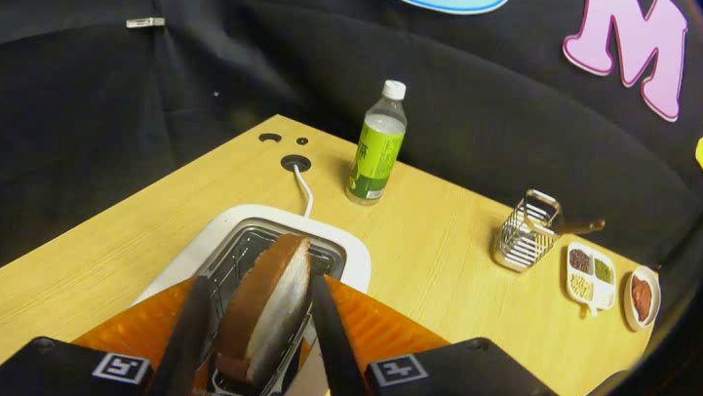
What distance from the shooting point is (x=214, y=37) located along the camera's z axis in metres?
0.60

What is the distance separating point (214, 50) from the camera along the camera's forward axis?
0.61 m

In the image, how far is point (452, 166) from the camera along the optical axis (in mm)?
630

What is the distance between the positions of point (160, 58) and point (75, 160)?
350mm

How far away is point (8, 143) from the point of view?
0.34 metres

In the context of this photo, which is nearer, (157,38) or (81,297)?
(81,297)

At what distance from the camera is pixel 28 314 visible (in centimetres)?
19.3

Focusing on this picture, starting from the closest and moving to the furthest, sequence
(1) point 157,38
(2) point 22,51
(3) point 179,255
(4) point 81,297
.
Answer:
(3) point 179,255 < (4) point 81,297 < (2) point 22,51 < (1) point 157,38

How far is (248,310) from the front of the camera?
4.01 inches

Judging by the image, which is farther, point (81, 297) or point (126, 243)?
point (126, 243)

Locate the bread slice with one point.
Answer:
(267, 310)

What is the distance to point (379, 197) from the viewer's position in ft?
1.66

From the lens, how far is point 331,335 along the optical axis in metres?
0.11

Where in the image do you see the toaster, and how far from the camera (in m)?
[239, 249], 0.212 m

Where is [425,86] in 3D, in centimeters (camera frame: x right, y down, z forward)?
(14.8, -22.9, 55.3)

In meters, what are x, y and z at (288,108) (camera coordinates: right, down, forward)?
(-0.140, -0.232, 0.690)

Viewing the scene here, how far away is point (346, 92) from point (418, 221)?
332 millimetres

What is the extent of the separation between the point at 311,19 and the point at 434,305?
1.986 ft

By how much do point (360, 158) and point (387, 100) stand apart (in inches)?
4.08
